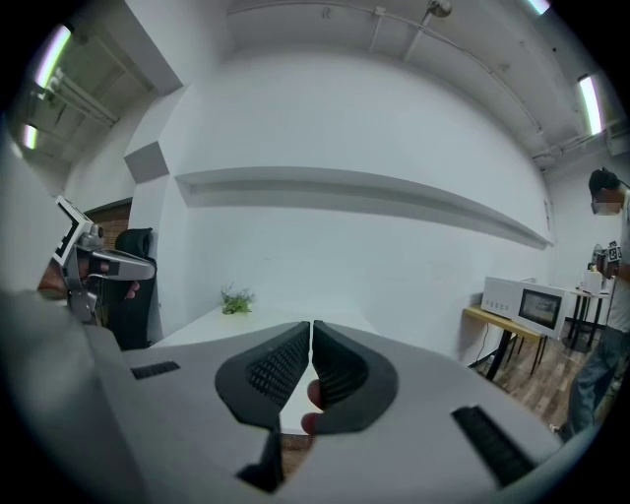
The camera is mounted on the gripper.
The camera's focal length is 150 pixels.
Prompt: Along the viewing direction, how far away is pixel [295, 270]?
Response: Approx. 0.784 m.

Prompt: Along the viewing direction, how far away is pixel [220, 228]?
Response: Approx. 0.775 m.

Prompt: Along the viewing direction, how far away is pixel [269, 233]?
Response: Approx. 0.786 m.

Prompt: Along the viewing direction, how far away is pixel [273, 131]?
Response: Approx. 0.644 m.

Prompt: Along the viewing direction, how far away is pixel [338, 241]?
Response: Approx. 0.801 m.

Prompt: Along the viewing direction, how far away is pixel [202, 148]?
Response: Approx. 0.623 m.

